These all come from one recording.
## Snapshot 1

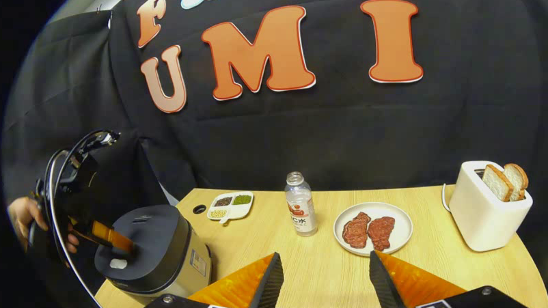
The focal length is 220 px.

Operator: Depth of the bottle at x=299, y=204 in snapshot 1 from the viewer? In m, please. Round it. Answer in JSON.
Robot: {"result_m": 0.47}
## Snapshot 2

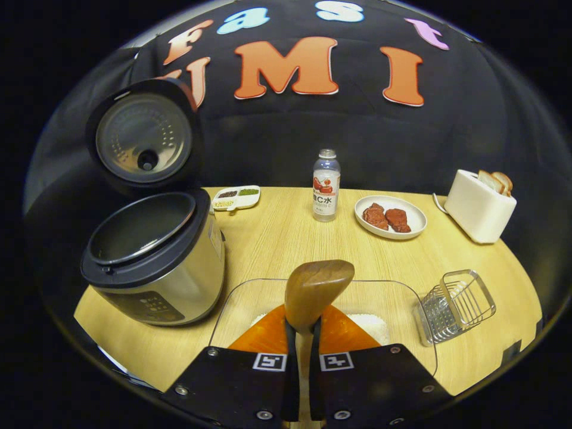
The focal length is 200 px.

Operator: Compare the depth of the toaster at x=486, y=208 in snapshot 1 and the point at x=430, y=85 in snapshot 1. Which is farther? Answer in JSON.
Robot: {"result": "point at x=430, y=85 in snapshot 1"}
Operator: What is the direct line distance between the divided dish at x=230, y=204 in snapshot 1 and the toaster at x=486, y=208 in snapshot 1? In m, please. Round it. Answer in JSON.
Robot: {"result_m": 0.73}
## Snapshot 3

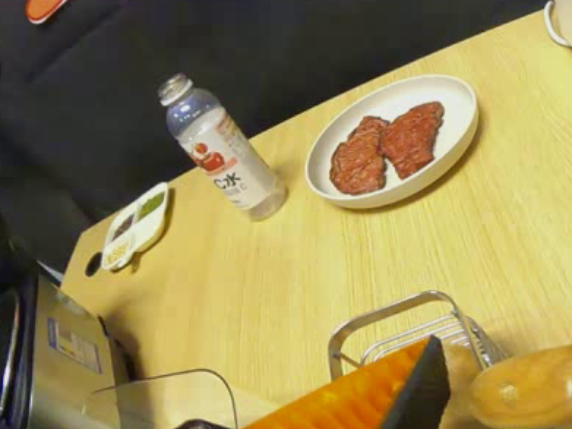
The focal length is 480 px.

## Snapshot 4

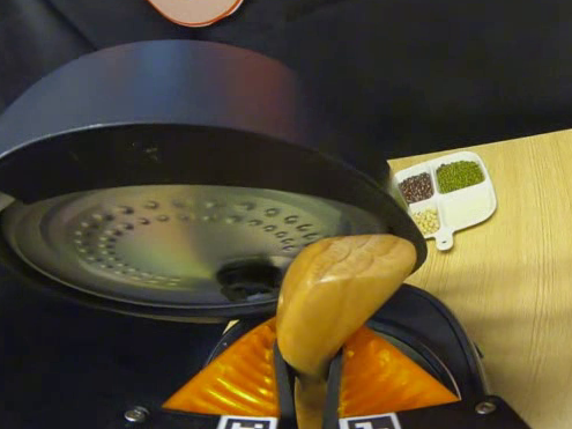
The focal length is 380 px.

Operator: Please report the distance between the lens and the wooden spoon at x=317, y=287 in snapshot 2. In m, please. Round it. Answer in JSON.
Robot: {"result_m": 0.09}
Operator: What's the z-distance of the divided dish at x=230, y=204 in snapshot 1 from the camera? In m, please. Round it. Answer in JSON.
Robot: {"result_m": 0.73}
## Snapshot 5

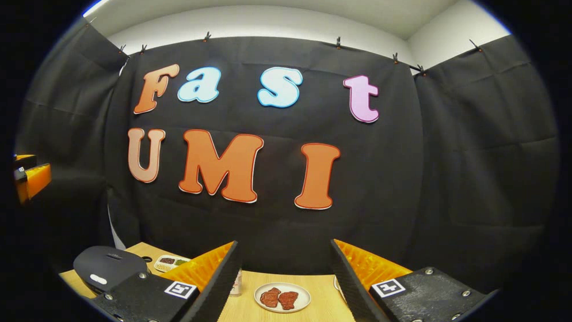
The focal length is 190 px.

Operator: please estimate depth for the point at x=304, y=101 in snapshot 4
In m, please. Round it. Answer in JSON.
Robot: {"result_m": 0.10}
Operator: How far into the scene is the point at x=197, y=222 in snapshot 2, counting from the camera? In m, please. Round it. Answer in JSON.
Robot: {"result_m": 0.22}
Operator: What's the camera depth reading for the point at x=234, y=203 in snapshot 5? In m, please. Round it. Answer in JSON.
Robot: {"result_m": 0.71}
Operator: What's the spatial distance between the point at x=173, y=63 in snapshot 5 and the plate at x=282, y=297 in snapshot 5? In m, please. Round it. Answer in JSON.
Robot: {"result_m": 1.30}
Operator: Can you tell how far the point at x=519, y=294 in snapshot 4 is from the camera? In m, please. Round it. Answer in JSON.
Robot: {"result_m": 0.33}
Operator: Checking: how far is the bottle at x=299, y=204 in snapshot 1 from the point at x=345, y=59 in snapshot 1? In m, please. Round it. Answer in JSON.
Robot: {"result_m": 0.45}
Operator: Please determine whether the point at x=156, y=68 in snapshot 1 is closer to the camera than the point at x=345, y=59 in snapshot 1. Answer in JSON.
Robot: {"result": false}
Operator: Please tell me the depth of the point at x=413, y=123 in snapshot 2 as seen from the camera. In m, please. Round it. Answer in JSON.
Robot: {"result_m": 0.49}
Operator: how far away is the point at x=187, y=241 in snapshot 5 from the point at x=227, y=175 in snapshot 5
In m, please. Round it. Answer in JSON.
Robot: {"result_m": 0.41}
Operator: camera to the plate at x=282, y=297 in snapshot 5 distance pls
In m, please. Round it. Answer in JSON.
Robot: {"result_m": 0.47}
